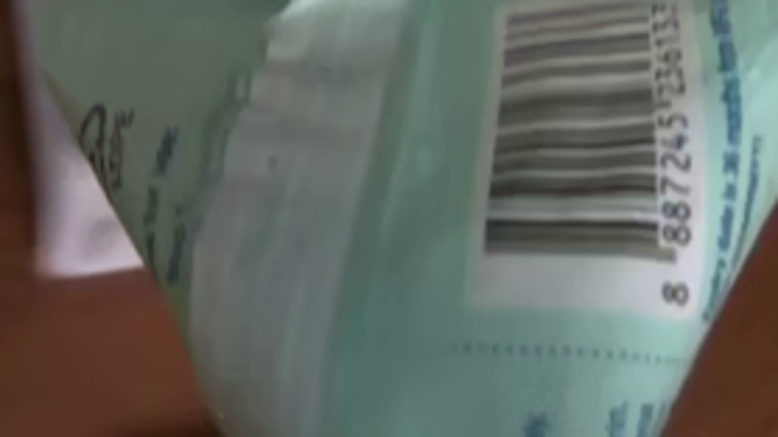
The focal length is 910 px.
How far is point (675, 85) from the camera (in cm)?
7.4
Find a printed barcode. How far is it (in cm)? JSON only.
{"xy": [586, 152], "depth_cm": 7.1}
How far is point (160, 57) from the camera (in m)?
0.086
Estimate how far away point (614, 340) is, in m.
0.066
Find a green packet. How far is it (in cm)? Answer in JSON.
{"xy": [443, 121], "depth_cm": 7.5}
